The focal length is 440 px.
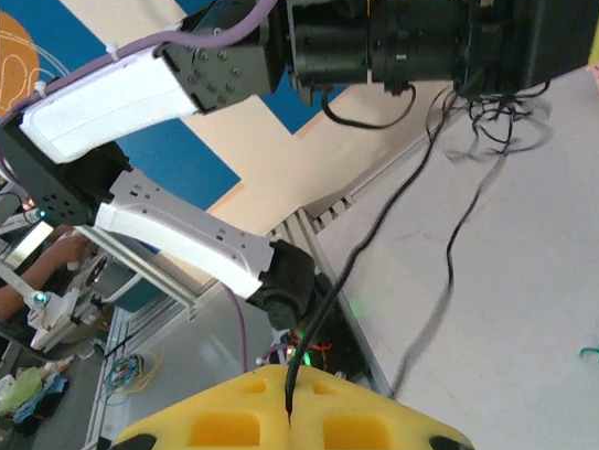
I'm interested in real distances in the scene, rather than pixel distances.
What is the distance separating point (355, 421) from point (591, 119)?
2.008 ft

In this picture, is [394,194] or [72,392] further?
[72,392]

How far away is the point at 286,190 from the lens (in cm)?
83.6

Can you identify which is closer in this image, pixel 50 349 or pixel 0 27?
pixel 0 27

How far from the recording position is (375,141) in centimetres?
82.5

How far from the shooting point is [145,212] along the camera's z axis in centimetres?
45.9

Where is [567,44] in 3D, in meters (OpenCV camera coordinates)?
(0.153, -0.103, 0.251)

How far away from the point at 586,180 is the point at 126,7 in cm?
65.4

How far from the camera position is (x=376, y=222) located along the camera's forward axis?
2.223ft

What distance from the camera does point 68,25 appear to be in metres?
0.627

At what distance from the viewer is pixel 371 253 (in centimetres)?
64.6

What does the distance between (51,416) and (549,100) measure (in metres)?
3.361

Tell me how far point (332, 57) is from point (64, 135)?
25.1cm

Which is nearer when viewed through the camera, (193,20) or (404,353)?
(193,20)

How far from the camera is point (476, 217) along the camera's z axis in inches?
22.07

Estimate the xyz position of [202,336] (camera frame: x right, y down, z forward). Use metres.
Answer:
(-0.180, 0.207, 0.794)

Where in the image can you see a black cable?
(364, 243)

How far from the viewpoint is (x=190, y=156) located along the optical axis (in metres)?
0.761
